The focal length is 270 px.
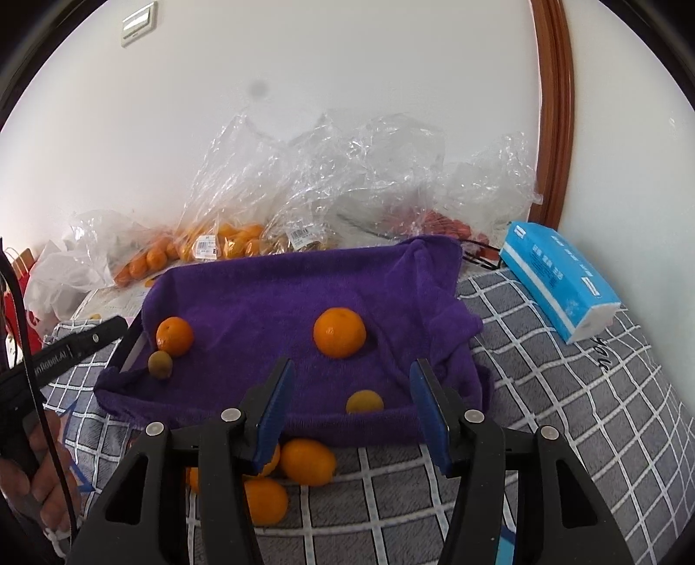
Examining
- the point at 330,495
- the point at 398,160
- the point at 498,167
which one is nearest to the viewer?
the point at 330,495

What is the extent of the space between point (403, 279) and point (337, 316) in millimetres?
107

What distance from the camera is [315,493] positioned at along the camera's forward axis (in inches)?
5.47

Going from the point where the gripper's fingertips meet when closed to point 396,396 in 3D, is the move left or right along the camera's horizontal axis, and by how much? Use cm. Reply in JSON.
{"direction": "right", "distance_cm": 3.2}

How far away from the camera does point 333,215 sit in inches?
13.07

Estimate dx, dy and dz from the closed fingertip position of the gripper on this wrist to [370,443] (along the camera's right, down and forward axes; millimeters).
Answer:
(11, 61, 30)

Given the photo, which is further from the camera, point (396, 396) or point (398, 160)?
point (398, 160)

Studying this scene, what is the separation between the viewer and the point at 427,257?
11.33 inches

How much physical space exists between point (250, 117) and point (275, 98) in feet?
0.168

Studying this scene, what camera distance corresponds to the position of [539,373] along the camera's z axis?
0.184 meters

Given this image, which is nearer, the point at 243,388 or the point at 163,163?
the point at 243,388

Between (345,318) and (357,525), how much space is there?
0.507 ft

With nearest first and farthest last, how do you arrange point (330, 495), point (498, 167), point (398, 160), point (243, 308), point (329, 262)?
point (330, 495) → point (398, 160) → point (243, 308) → point (329, 262) → point (498, 167)

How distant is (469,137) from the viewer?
1.278ft

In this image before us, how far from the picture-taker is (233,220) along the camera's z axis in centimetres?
36.7

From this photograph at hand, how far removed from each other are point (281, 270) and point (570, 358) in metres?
0.333

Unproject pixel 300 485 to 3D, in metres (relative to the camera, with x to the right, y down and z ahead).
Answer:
(-0.035, 0.126, 0.144)

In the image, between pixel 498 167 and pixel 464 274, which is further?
pixel 498 167

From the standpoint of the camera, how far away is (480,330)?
0.605 feet

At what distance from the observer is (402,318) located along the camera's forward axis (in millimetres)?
258

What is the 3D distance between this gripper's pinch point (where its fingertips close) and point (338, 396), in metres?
0.079

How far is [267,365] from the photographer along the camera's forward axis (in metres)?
0.221

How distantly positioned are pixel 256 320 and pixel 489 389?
0.229m

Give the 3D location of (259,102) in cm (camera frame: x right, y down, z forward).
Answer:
(-15.1, -31.3, 33.0)

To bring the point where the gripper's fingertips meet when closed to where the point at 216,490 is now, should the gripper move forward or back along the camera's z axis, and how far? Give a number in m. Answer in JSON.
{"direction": "back", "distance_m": 0.087}

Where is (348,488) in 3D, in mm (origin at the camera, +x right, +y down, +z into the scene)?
(-3, 124, 141)

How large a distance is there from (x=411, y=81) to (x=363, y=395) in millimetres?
459
